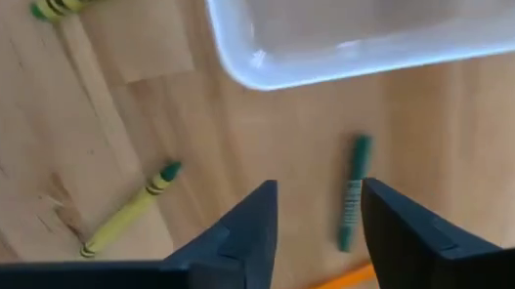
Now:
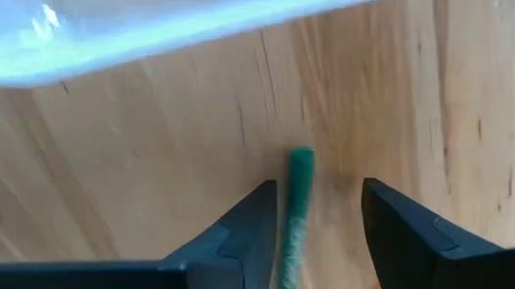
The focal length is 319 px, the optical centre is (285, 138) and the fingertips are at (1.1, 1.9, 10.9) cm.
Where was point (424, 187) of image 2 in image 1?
[452, 180]
